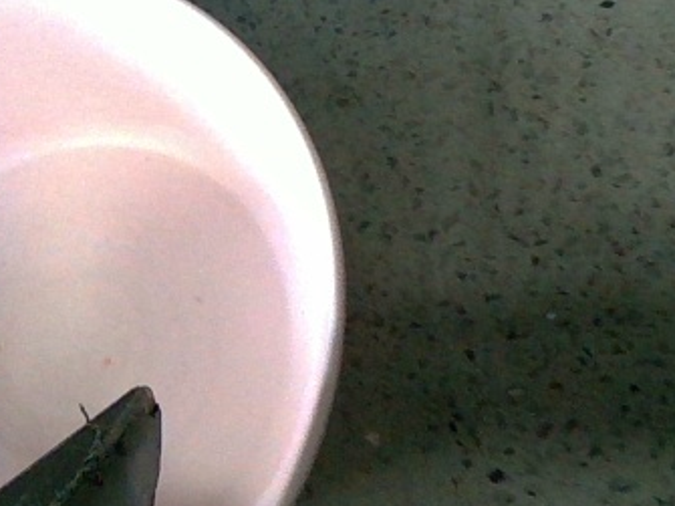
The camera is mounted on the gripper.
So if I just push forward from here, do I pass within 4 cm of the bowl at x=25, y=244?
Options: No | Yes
No
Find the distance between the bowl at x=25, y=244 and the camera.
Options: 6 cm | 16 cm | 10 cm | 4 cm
16 cm
